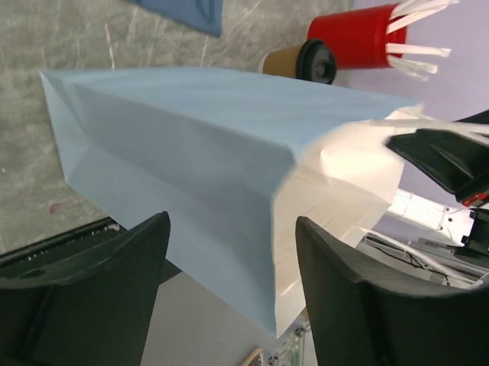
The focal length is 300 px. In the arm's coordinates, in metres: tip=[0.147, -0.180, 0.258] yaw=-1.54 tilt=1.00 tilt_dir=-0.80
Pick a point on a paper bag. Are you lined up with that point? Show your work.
Paper bag: pixel (240, 152)
Spot straight below the gripper: (104, 174)
Gap right in the picture ≈ 0.006 m
Gap up in the picture ≈ 0.034 m
Picture right, in the arm's axes = (cos(yaw), sin(yaw)) = (cos(-1.54), sin(-1.54)) = (0.031, -1.000)
Picture up, in the arm's axes = (-sin(yaw), cos(yaw)) = (1.000, 0.031)
Move = gap right * picture right + gap up * picture up = 0.006 * (0.031, -1.000) + 0.034 * (1.000, 0.031) = (0.034, -0.005) m
Target = tip + move = (0.147, -0.180) + (0.034, -0.005) = (0.181, -0.185) m
Distance to move = sqrt(0.034^2 + (-0.005)^2) = 0.034 m
Lined up (within 0.02 m)? 0.034 >= 0.02, so no
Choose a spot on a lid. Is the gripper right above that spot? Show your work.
Lid: pixel (316, 64)
Spot straight below the gripper: (104, 174)
Gap right in the picture ≈ 0.325 m
Gap up in the picture ≈ 0.112 m
Picture right, in the arm's axes = (cos(yaw), sin(yaw)) = (cos(-1.54), sin(-1.54)) = (0.031, -1.000)
Picture up, in the arm's axes = (-sin(yaw), cos(yaw)) = (1.000, 0.031)
Move = gap right * picture right + gap up * picture up = 0.325 * (0.031, -1.000) + 0.112 * (1.000, 0.031) = (0.122, -0.322) m
Target = tip + move = (0.147, -0.180) + (0.122, -0.322) = (0.269, -0.502) m
Distance to move = sqrt(0.122^2 + (-0.322)^2) = 0.344 m
Lined up (within 0.02 m)? 0.344 >= 0.02, so no
